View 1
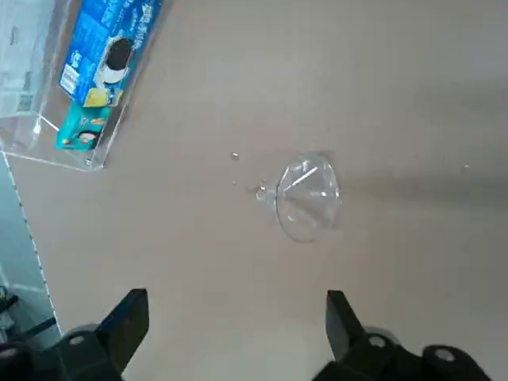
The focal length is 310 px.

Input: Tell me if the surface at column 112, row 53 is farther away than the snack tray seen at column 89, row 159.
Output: Nope.
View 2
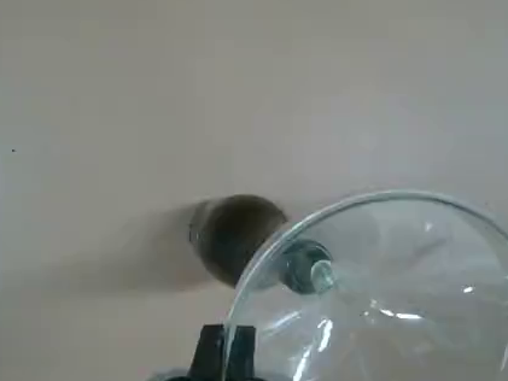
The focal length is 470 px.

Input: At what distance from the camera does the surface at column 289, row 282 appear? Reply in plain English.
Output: The surface at column 289, row 282 is at a depth of 6.8 inches.
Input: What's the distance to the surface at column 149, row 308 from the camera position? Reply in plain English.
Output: The depth of the surface at column 149, row 308 is 20.3 inches.
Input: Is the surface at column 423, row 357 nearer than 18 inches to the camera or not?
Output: Yep.
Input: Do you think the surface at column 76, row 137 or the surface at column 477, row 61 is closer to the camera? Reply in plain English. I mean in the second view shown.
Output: The surface at column 76, row 137 and the surface at column 477, row 61 differ in depth, and the closer of them is the surface at column 76, row 137.
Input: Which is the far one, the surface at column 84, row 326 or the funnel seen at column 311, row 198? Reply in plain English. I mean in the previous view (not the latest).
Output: From the camera's viewpoint, the farther of the surface at column 84, row 326 and the funnel seen at column 311, row 198 is the surface at column 84, row 326.
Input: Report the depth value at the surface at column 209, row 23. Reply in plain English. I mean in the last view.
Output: The distance between the lens and the surface at column 209, row 23 is 21.3 inches.
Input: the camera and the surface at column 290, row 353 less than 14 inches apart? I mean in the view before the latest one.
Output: Nope.
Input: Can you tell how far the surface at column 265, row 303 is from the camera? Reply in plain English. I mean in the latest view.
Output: In camera coordinates, the surface at column 265, row 303 has a depth of 6.6 inches.
